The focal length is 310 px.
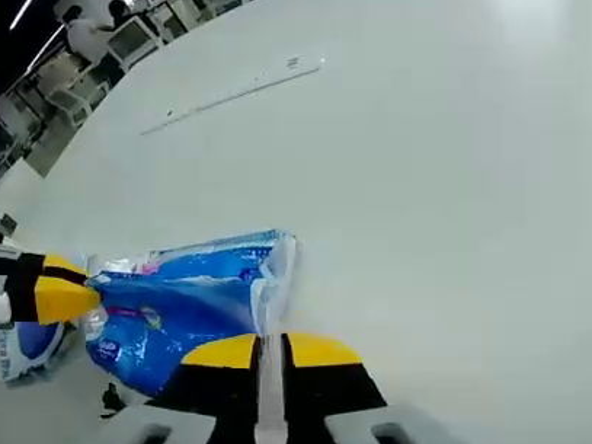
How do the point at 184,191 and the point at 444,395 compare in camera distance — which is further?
the point at 184,191

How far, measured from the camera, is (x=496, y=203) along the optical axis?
145mm

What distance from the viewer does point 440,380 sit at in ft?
0.368

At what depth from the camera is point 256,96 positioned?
0.321 m

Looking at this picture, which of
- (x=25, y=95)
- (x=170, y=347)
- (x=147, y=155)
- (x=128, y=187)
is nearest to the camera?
(x=170, y=347)

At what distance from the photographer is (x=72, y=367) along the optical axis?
0.638 ft

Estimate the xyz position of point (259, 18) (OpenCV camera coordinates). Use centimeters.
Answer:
(-6.8, -43.2, 54.5)

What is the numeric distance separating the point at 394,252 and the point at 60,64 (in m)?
5.487

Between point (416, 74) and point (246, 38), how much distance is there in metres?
0.374

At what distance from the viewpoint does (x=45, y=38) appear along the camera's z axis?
3.193m

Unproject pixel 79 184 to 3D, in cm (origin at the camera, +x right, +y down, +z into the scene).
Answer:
(-36.9, -5.9, 42.7)

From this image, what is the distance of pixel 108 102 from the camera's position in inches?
28.38

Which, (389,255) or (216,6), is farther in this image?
(216,6)

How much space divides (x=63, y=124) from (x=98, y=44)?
2099 mm

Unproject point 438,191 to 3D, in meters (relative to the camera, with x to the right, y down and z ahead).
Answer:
(0.084, -0.016, 0.166)

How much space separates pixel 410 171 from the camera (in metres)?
0.182

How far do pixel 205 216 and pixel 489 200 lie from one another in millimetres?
202

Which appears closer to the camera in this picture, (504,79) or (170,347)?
(170,347)

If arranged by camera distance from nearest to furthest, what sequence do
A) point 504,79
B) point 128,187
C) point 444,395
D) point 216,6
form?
1. point 444,395
2. point 504,79
3. point 128,187
4. point 216,6

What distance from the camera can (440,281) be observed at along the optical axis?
0.453 feet

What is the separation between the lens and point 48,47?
3.290m

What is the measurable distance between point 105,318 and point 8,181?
6.902 ft

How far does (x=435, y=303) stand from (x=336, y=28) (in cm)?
36.9
